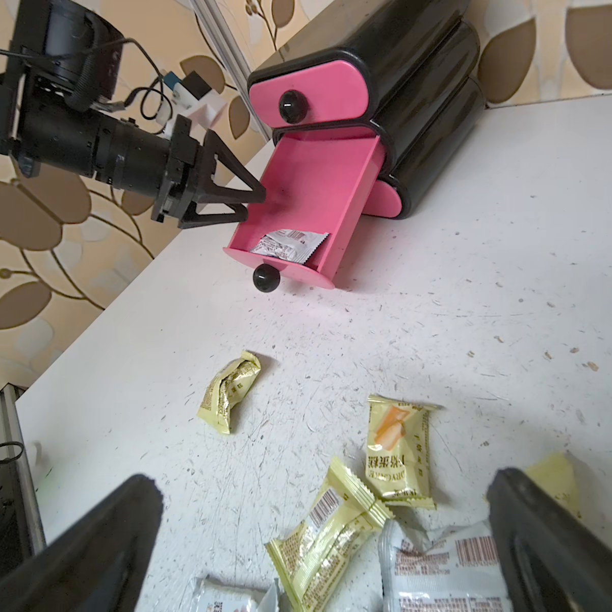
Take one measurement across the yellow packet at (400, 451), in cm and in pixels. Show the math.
Physical size ≈ 4.3 cm
Edge pixels: (366, 450), (428, 452)
Size in pixels = √((428 - 366)² + (452 - 450)²) = 62 px
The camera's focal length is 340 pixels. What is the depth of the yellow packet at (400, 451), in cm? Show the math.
Distance from the camera = focal length · physical size / size in pixels = 340 · 4.3 / 62 = 23.6 cm
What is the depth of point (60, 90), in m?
0.288
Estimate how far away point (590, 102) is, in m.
0.399
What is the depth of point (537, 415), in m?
0.230
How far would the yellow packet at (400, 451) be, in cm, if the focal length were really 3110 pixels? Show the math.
Distance from the camera = focal length · physical size / size in pixels = 3110 · 4.3 / 62 = 215.7 cm
